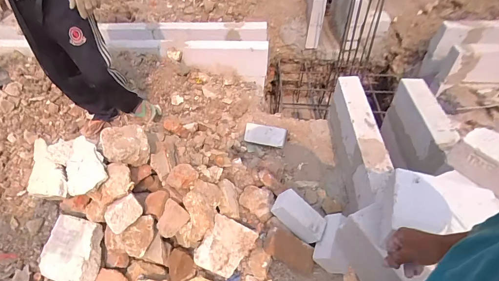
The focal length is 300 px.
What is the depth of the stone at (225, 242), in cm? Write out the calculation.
Endpoints: (240, 223), (209, 272)
Real size ≈ 21.8 cm
Size in the image = √((240 - 209)² + (272 - 223)²) = 58 px
Distance from the camera = focal length · real size / size in the image = 300 · 21.8 / 58 = 112.8 cm
